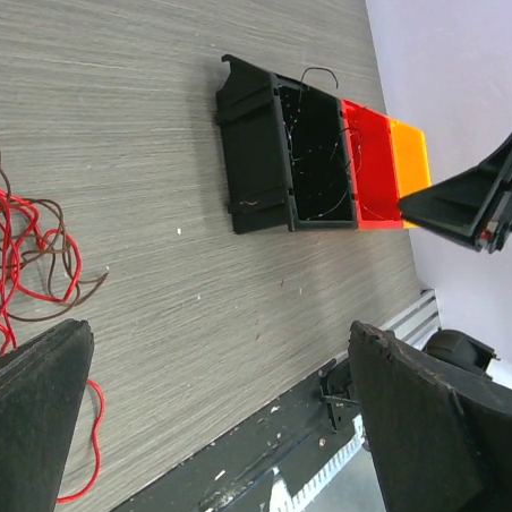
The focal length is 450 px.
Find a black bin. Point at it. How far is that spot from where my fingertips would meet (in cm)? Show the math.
Where the fingertips would meet: pixel (218, 329), depth ≈ 14.9 cm
Black bin: pixel (281, 125), depth ≈ 39.0 cm
Ahead = object depth − fingertip depth = 39.0 − 14.9 = 24.1 cm
Right of the fingertips ≈ 5.0 cm
Down from the fingertips ≈ -15.0 cm
Distance = √(ahead² + right² + down²) = √(24.1² + 5.0² + (-15.0)²) = 28.8 cm
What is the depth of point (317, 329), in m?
0.54
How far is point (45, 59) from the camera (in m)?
0.32
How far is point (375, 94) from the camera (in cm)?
72.8
